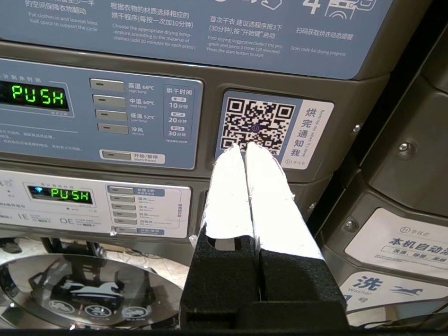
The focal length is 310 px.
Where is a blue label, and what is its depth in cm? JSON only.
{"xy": [298, 34], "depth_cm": 23.0}
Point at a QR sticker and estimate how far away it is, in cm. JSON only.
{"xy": [258, 119], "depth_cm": 28.8}
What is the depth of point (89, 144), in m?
0.297
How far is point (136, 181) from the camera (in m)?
0.338
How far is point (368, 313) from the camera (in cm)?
53.7
